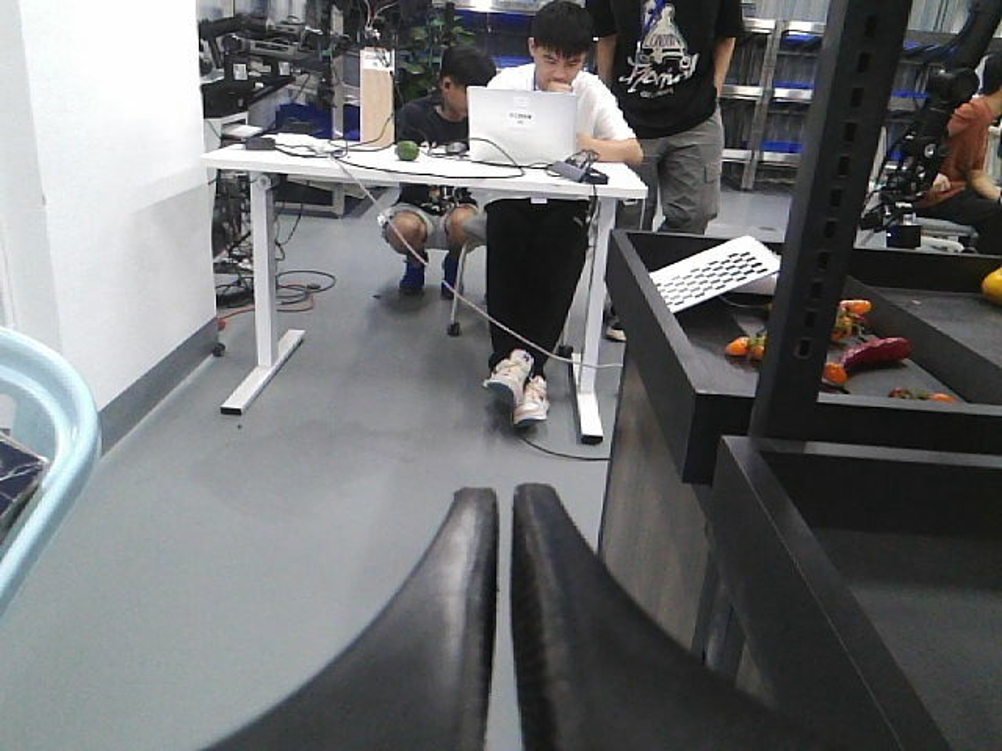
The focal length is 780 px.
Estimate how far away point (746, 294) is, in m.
1.28
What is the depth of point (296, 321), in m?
3.08
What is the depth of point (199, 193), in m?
2.49
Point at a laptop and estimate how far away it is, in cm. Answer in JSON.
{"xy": [523, 127], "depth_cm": 222.0}
